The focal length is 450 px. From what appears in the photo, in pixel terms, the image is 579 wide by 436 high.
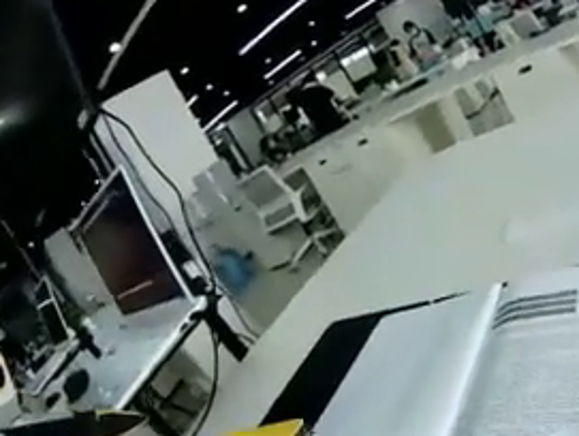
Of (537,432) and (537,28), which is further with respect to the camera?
(537,28)

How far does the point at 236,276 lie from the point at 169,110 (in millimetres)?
2135

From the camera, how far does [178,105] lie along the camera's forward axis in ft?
16.457

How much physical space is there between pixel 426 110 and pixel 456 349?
2.971m

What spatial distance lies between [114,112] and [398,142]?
3229 mm

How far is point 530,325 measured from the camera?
354mm

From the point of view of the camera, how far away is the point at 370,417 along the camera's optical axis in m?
0.409

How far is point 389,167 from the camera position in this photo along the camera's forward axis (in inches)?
107.40

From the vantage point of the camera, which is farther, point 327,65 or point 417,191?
point 327,65

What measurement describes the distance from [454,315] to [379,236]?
0.431 meters

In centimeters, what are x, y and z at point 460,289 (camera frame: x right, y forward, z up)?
(20.6, 51.5, -8.8)

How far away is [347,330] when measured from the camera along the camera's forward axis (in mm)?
616

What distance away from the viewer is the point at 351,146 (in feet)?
9.415

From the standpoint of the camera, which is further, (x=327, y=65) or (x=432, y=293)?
(x=327, y=65)

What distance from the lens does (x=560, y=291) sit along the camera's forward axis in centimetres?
36.4

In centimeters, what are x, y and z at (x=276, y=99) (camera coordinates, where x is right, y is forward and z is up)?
(-21.8, 570.0, 150.4)

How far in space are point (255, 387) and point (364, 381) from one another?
23.0 cm

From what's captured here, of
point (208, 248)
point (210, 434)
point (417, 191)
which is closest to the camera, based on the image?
point (210, 434)

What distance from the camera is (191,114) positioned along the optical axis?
5.077 m

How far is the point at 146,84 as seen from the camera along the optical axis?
4.873 meters

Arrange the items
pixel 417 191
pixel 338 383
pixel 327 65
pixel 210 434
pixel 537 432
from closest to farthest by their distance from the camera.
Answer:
pixel 537 432
pixel 338 383
pixel 210 434
pixel 417 191
pixel 327 65

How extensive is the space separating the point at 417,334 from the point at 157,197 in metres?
4.309

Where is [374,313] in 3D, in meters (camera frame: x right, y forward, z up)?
(0.116, 0.609, -0.132)
